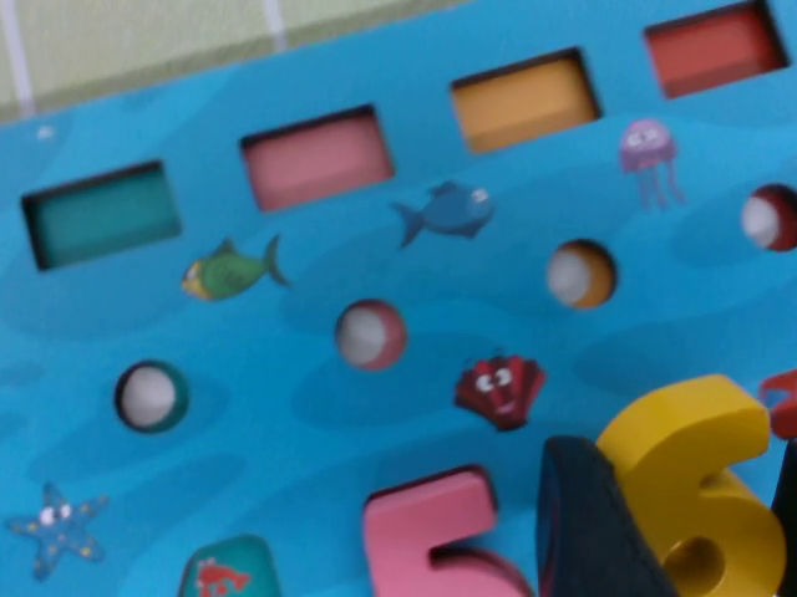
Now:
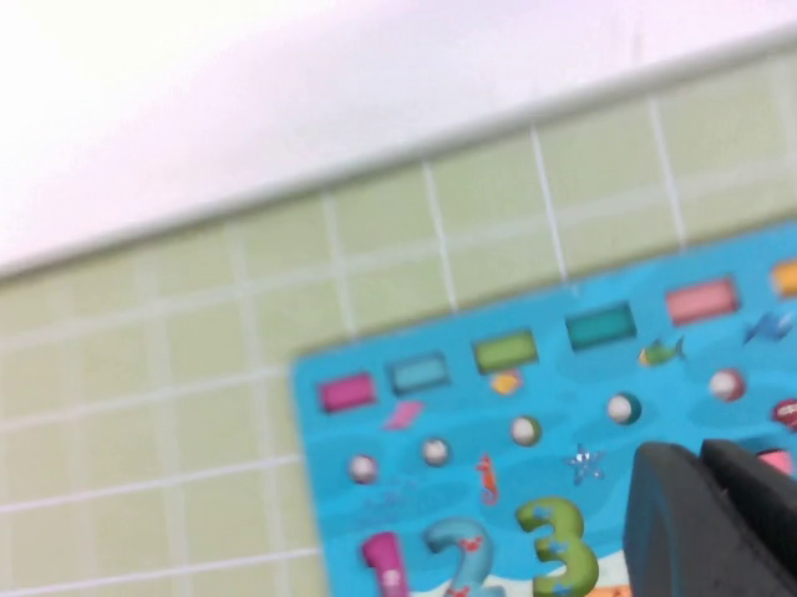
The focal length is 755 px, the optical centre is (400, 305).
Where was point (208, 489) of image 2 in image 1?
out of view
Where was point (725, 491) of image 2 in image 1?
on the gripper
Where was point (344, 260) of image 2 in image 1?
out of view
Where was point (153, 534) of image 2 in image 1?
out of view
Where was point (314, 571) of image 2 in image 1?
out of view
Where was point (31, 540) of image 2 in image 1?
out of view
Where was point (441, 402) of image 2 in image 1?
out of view
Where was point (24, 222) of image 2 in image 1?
out of view
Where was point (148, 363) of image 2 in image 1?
out of view
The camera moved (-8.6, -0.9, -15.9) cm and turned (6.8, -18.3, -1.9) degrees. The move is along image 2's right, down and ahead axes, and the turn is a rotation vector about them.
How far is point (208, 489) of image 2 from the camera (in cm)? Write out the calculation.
Match in image 1: out of view, so can't triangulate
Estimated depth ≈ 36.6 cm
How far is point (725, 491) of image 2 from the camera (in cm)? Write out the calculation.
Match in image 1: it moves with the camera, so can't triangulate
Estimated depth ≈ 9.7 cm
